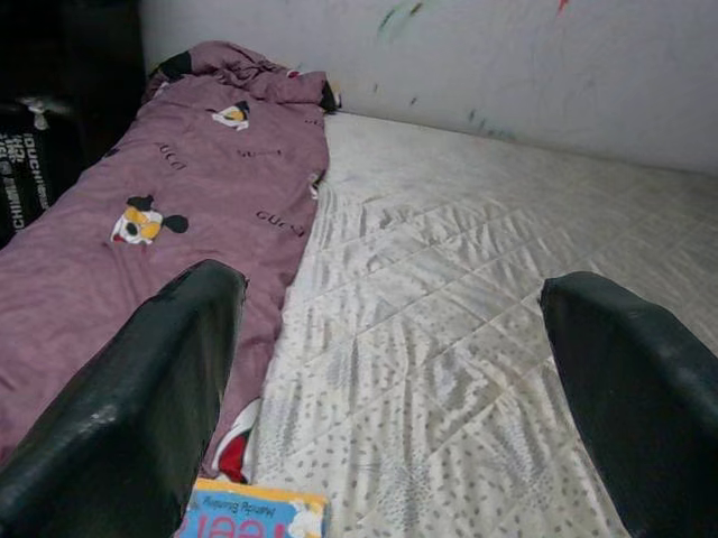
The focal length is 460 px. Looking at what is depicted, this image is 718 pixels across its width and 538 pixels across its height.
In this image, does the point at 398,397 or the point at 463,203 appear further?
the point at 463,203

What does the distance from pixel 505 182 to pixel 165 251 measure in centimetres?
81.3

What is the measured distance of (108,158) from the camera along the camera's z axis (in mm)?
857

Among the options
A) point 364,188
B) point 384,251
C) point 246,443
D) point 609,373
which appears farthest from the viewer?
point 364,188

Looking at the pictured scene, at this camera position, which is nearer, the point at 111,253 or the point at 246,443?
the point at 246,443

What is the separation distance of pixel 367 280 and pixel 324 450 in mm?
300

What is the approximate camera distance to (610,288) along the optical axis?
3.42 inches

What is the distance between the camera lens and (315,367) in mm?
571

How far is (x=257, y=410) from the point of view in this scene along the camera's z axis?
49.1 centimetres

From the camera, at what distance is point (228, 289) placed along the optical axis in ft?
0.280

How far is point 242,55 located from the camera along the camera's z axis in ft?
4.015

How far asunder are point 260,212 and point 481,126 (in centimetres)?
85.3

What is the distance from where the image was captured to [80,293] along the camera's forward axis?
1.893 feet

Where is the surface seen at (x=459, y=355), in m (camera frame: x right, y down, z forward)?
(0.137, 0.127, 0.628)

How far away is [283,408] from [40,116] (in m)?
0.950

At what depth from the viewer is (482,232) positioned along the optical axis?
910 mm

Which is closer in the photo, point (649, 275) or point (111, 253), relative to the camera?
point (111, 253)

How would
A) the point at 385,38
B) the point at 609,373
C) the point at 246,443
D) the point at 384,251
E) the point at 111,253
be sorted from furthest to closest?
the point at 385,38
the point at 384,251
the point at 111,253
the point at 246,443
the point at 609,373

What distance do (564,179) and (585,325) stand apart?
4.119ft

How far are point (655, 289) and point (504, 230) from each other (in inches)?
11.59

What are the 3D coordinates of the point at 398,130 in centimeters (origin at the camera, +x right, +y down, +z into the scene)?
(11.0, -37.6, 128.6)

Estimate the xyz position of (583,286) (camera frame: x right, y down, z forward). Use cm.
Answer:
(4.4, 0.4, 9.0)

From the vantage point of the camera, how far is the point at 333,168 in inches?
40.28
